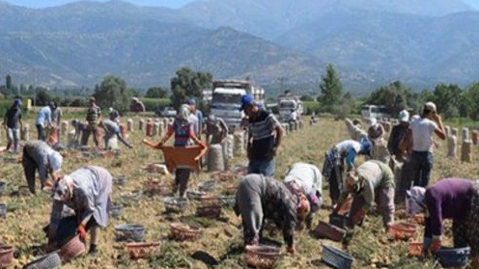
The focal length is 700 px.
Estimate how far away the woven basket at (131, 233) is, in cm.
876.6
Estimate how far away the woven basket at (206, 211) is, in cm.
1032.0
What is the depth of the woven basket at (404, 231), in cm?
915.6
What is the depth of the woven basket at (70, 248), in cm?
737.9
